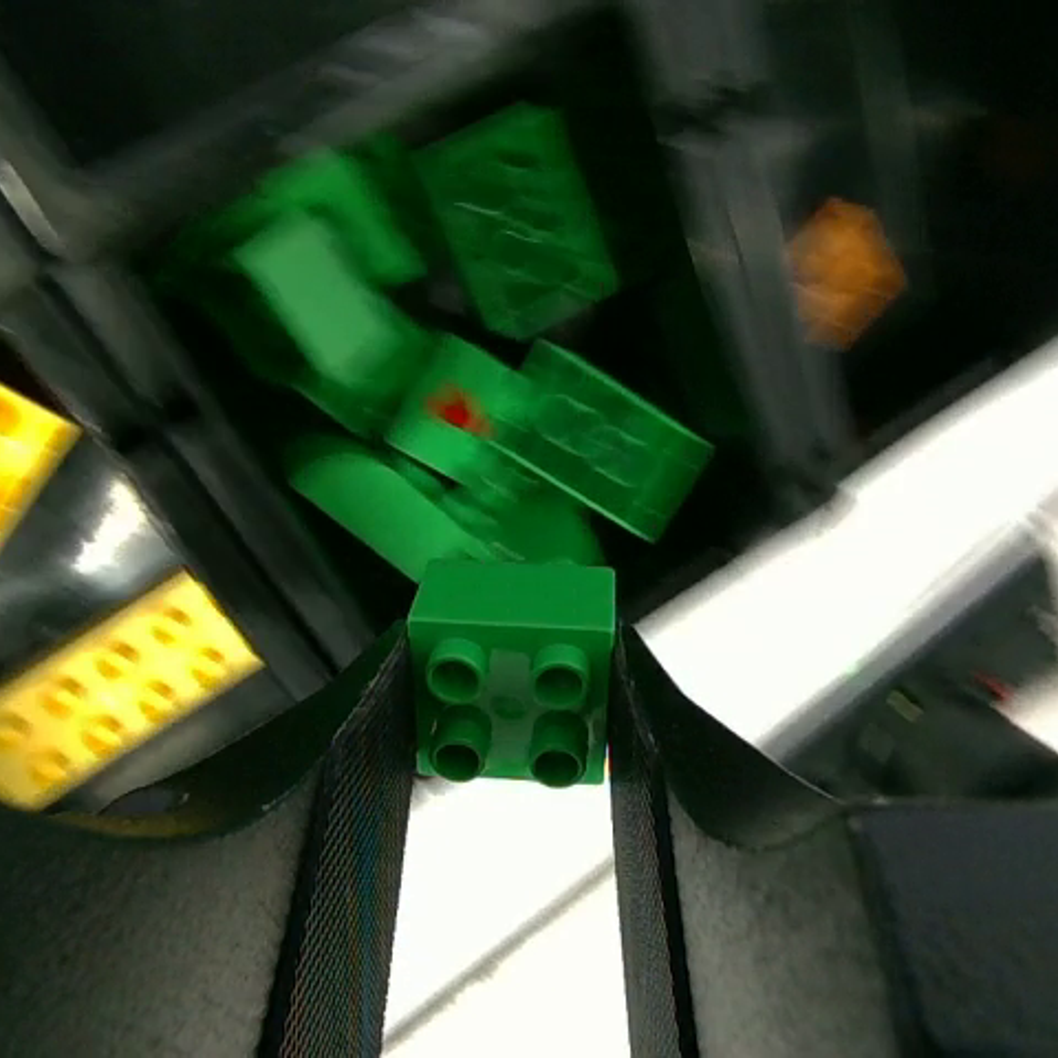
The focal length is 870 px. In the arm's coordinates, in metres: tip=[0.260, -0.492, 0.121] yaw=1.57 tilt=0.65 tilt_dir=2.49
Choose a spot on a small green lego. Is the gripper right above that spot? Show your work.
Small green lego: pixel (510, 638)
Going straight down, the gripper lands at: (513, 636)
Gap right in the picture ≈ -0.008 m
Gap up in the picture ≈ 0.010 m
Picture right, in the arm's axes = (cos(yaw), sin(yaw)) = (cos(1.57), sin(1.57)) = (0.001, 1.000)
Picture up, in the arm's axes = (-sin(yaw), cos(yaw)) = (-1.000, 0.001)
Move = gap right × picture right + gap up × picture up = -0.008 × (0.001, 1.000) + 0.010 × (-1.000, 0.001) = (-0.010, -0.008) m
New position = tip + move = (0.260, -0.492) + (-0.010, -0.008) = (0.250, -0.500) m
Distance to move = √((-0.010)² + (-0.008)²) = 0.013 m
Lined up (within 0.02 m)? 0.013 < 0.02, so yes
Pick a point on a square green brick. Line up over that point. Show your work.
Square green brick: pixel (587, 435)
Going straight down, the gripper lands at: (513, 636)
Gap right in the picture ≈ 0.050 m
Gap up in the picture ≈ 0.012 m
Picture right, in the arm's axes = (cos(yaw), sin(yaw)) = (cos(1.57), sin(1.57)) = (0.001, 1.000)
Picture up, in the arm's axes = (-sin(yaw), cos(yaw)) = (-1.000, 0.001)
Move = gap right × picture right + gap up × picture up = 0.050 × (0.001, 1.000) + 0.012 × (-1.000, 0.001) = (-0.012, 0.050) m
New position = tip + move = (0.260, -0.492) + (-0.012, 0.050) = (0.248, -0.442) m
Distance to move = √((-0.012)² + 0.050²) = 0.051 m
Lined up before the move (within 0.02 m)? 0.051 ≥ 0.02, so no
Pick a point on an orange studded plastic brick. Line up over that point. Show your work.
Orange studded plastic brick: pixel (146, 666)
Going straight down, the gripper lands at: (513, 636)
Gap right in the picture ≈ -0.064 m
Gap up in the picture ≈ -0.043 m
Picture right, in the arm's axes = (cos(yaw), sin(yaw)) = (cos(1.57), sin(1.57)) = (0.001, 1.000)
Picture up, in the arm's axes = (-sin(yaw), cos(yaw)) = (-1.000, 0.001)
Move = gap right × picture right + gap up × picture up = -0.064 × (0.001, 1.000) + (-0.043) × (-1.000, 0.001) = (0.043, -0.064) m
New position = tip + move = (0.260, -0.492) + (0.043, -0.064) = (0.303, -0.556) m
Distance to move = √(0.043² + (-0.064)²) = 0.077 m
Lined up before the move (within 0.02 m)? 0.077 ≥ 0.02, so no
